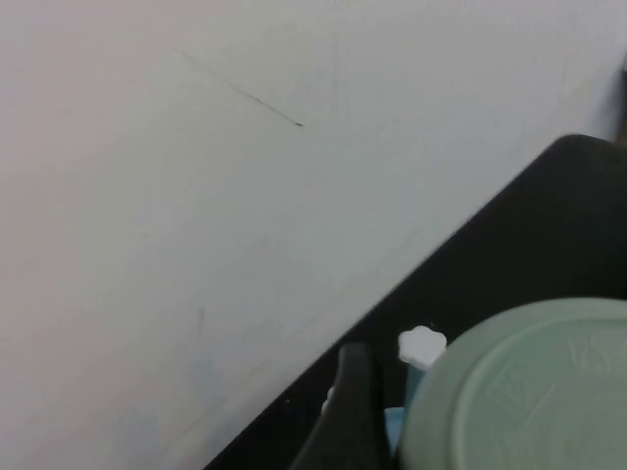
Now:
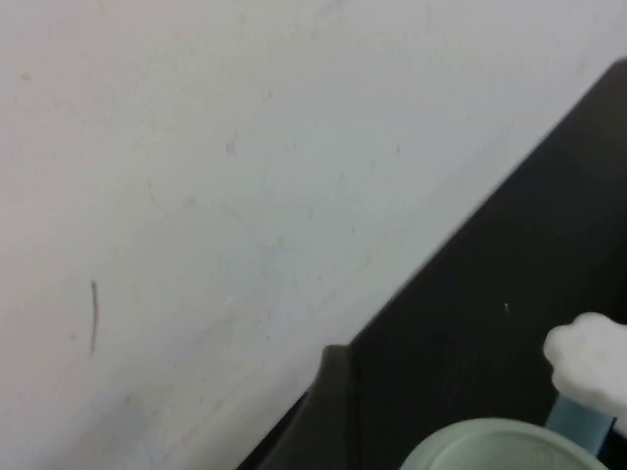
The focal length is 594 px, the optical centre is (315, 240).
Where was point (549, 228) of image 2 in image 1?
[477, 275]
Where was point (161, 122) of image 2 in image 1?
[235, 242]
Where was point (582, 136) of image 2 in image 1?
[515, 207]
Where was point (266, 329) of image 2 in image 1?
[285, 337]
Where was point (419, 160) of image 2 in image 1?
[381, 237]
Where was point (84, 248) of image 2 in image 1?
[200, 298]
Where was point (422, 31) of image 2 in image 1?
[375, 171]
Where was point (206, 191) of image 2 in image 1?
[254, 268]
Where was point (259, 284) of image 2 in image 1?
[280, 312]
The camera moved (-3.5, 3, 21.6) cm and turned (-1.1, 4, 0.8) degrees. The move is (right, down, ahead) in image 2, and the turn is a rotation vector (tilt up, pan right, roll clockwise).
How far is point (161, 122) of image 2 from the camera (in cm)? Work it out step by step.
Match in image 1: (235, 242)
Lens distortion: small
With the camera's turn undone = (235, 242) rotated by (1.1, -4, -0.8) degrees = (192, 232)
Shift in y = 232 − 122 = 110 px
Pixels from centre = 232 − 240 = -8 px
Depth = (focal length × move down − pixels from centre × move ahead) / shift = (594 × 3 − (-8) × 21.6) / 110 = (1782 − (-172.8)) / 110 = 1954.8 / 110 = 17.8 cm
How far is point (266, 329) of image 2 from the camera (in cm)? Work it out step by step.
Match in image 1: (285, 337)
Lens distortion: small
With the camera's turn undone = (285, 337) rotated by (1.1, -4, -0.8) degrees = (245, 327)
Shift in x = 245 − 266 = -21 px
Pixels from centre = 245 − 315 = -70 px
Depth = (focal length × move right − pixels from centre × move ahead) / shift = (594 × (-3.5) − (-70) × 21.6) / (-21) = (-2079 − (-1512)) / (-21) = -567 / (-21) = 27.0 cm
